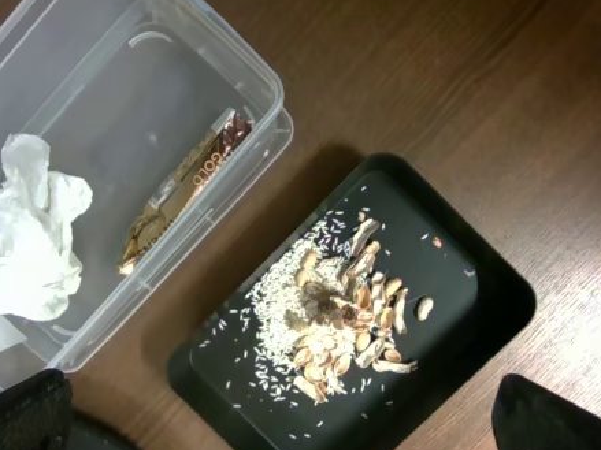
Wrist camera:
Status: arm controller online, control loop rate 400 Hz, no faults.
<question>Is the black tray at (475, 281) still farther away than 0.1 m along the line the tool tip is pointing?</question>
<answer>Yes.</answer>
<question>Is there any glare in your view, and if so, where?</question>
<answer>Yes, on the table at the right</answer>
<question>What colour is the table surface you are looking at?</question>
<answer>Brown</answer>
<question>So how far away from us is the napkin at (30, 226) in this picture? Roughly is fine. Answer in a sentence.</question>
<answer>It's about 0.35 m away.</answer>
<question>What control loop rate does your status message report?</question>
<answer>400 Hz</answer>
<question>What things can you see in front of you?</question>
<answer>A clear plastic container with a crumpled white tissue and a gold wrapper, and a black tray with white grains and tan nut-like pieces, on a wooden table.</answer>
